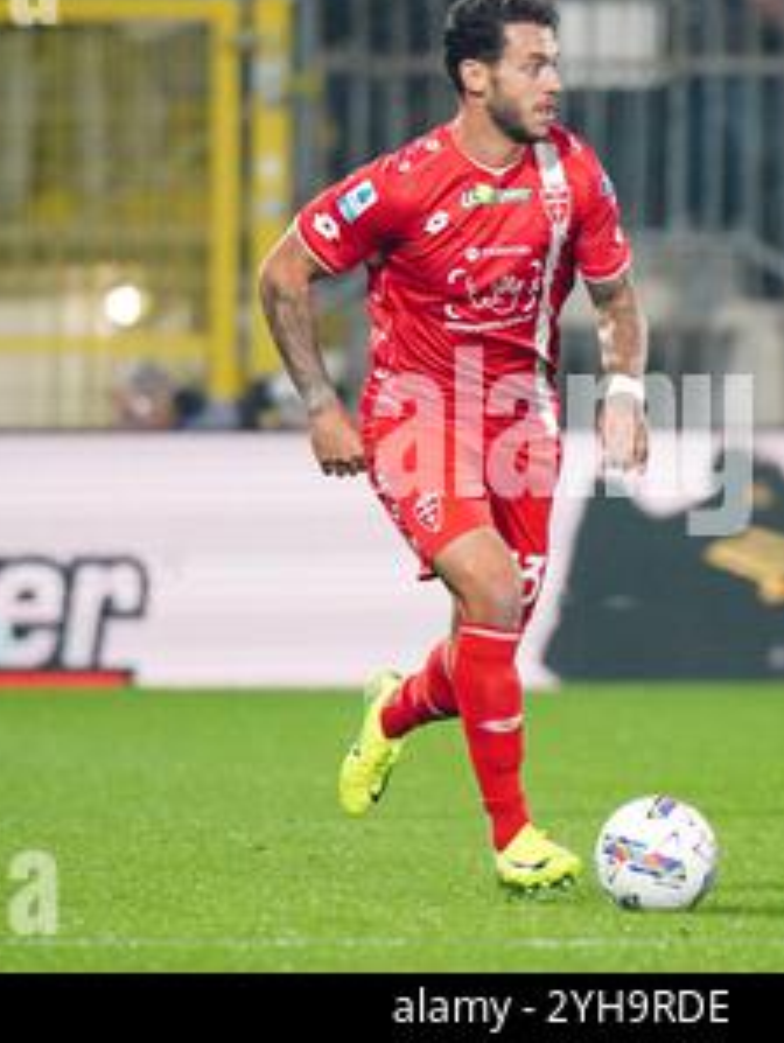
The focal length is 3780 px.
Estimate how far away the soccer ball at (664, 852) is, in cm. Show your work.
Edge pixels: (593, 852), (719, 852)
Actual size ≈ 32.5 cm
Size in pixels = 719 − 593 = 126 px
Distance = focal length × actual size ÷ size in pixels = 3780 × 32.5 ÷ 126 = 975.0 cm
